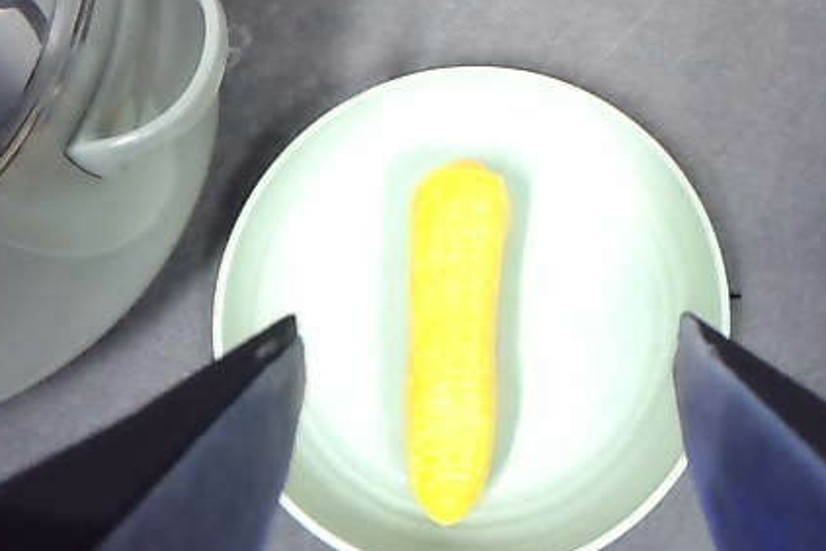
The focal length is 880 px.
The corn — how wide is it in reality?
Approx. 3.5cm

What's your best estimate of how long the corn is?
Approx. 13.4cm

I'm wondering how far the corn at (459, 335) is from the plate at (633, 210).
Approx. 9.5cm

